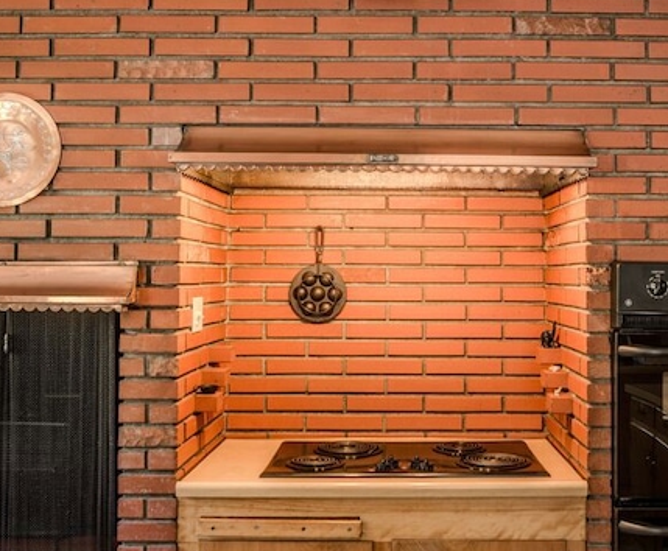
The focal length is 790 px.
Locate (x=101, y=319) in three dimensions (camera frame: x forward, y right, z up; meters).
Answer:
(2.79, -0.81, -0.16)

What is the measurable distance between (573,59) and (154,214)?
1.56 meters

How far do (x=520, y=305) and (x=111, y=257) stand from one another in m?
1.71

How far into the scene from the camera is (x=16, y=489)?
2757mm

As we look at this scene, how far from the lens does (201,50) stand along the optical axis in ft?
9.29

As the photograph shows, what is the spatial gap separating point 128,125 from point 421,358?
1.52m

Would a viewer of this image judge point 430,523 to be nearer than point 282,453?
Yes

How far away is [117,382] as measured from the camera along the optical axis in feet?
9.05

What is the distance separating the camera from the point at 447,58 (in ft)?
9.21

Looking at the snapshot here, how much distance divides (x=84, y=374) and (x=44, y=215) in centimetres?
57

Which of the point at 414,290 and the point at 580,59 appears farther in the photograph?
the point at 414,290

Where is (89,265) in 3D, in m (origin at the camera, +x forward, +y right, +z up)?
(2.74, -0.84, 0.03)

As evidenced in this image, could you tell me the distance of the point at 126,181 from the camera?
2798 mm

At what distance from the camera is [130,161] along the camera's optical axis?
2.80 m

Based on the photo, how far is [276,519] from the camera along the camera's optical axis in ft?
8.63

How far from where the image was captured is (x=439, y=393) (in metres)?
3.39

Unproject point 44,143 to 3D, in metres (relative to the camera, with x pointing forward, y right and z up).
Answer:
(2.81, -1.00, 0.45)

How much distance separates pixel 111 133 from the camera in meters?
2.81

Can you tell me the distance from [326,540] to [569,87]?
5.82ft

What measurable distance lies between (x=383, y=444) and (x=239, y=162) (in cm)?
134
